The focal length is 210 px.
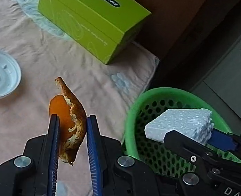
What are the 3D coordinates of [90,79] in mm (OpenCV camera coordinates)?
(-52, -33, 373)

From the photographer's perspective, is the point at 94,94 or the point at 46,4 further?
the point at 46,4

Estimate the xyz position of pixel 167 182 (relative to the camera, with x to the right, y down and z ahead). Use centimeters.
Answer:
(2.1, 3.5, 8.3)

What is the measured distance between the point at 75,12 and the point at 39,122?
223mm

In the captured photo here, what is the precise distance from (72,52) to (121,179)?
1.133 ft

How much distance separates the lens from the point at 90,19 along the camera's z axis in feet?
1.214

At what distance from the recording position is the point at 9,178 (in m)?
0.066

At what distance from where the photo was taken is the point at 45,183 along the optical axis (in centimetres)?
7.1

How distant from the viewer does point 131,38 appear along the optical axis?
46.4cm

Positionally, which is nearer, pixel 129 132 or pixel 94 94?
pixel 129 132

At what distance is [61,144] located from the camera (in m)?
0.113

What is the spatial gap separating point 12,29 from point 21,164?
0.357 m

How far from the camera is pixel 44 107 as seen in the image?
0.964ft

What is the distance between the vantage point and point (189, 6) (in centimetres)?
43.8

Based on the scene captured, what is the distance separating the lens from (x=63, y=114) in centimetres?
12.1

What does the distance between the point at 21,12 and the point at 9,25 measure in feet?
0.195

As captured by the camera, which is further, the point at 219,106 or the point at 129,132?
the point at 219,106
